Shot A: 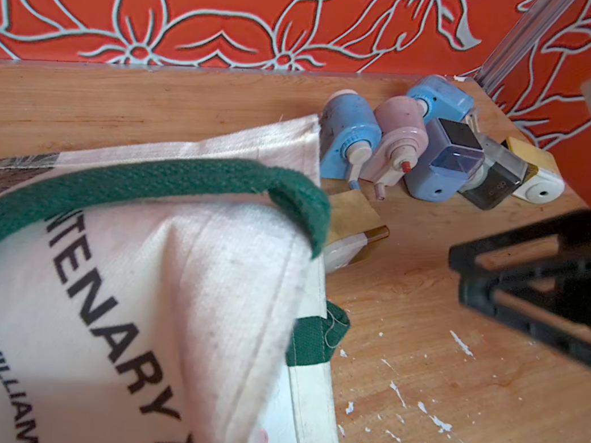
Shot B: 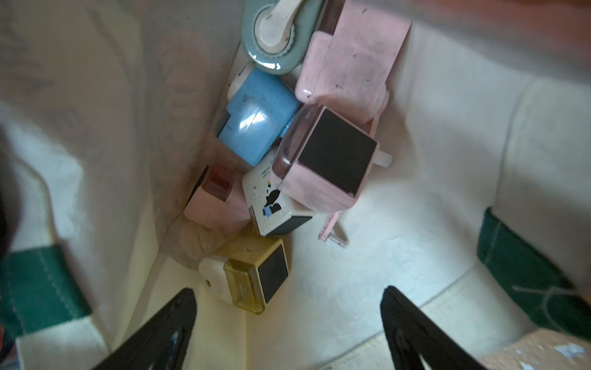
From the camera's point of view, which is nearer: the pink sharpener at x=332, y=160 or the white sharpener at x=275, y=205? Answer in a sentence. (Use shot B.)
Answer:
The nearer to the camera, of the pink sharpener at x=332, y=160 and the white sharpener at x=275, y=205, is the pink sharpener.
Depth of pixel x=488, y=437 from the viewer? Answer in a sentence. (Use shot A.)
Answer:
Looking through the camera, pixel x=488, y=437 is about 0.384 m away.
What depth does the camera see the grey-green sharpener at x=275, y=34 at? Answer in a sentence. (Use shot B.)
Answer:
The depth of the grey-green sharpener at x=275, y=34 is 0.143 m.
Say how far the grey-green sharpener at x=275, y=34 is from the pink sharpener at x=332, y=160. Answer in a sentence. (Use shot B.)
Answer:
Measured in 3D, the distance from the grey-green sharpener at x=275, y=34 to the pink sharpener at x=332, y=160 is 0.090 m.
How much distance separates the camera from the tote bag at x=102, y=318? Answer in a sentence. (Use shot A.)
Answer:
The image puts the tote bag at x=102, y=318 at a depth of 0.118 m.
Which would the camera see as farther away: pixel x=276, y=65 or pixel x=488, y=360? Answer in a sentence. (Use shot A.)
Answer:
Comparing pixel x=488, y=360 and pixel x=276, y=65, the more distant object is pixel x=276, y=65.
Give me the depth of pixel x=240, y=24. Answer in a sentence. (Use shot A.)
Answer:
Seen from the camera, pixel x=240, y=24 lies at a depth of 0.541 m.
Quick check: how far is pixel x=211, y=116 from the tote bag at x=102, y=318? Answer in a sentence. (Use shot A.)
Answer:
The tote bag at x=102, y=318 lies at a distance from pixel x=211, y=116 of about 0.402 m.
